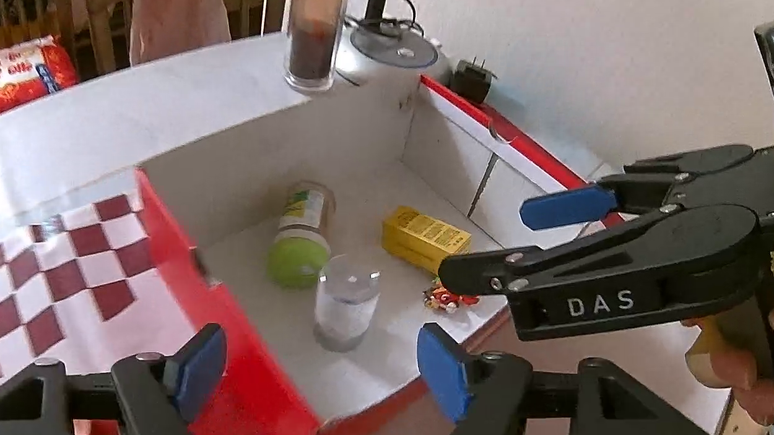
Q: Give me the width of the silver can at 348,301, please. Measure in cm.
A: 3.9
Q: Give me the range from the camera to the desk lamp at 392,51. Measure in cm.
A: 60.1
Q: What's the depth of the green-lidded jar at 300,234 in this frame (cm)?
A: 34.0
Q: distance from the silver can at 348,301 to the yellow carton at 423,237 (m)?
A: 0.109
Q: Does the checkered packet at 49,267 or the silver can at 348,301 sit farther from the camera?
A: checkered packet
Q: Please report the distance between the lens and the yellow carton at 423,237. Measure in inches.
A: 14.2
